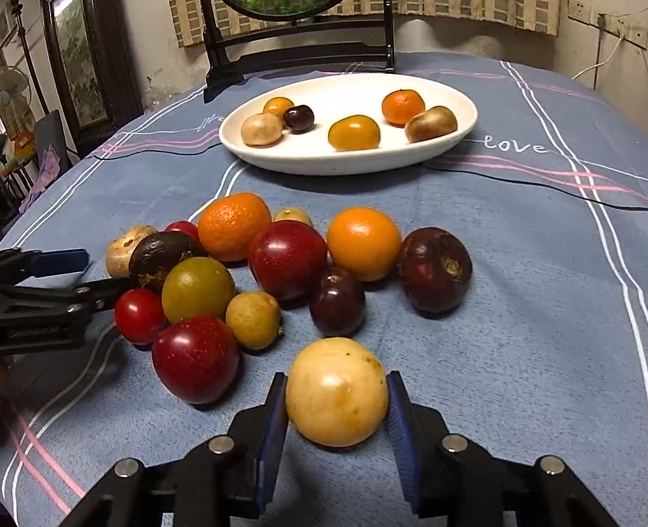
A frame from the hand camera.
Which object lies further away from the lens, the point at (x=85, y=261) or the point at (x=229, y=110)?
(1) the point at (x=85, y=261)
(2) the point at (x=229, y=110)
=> (2) the point at (x=229, y=110)
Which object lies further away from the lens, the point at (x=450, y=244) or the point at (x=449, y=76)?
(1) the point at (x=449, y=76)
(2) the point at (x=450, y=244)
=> (1) the point at (x=449, y=76)
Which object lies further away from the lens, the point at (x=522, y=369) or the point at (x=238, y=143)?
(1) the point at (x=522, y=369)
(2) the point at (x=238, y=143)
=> (2) the point at (x=238, y=143)
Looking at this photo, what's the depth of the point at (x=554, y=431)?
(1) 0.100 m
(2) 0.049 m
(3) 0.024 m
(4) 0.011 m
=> (1) 0.100 m
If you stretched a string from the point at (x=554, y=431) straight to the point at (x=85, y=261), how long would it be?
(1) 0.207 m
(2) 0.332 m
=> (2) 0.332 m
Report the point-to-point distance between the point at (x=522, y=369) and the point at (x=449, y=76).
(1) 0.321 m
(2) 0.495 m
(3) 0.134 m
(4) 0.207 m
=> (2) 0.495 m
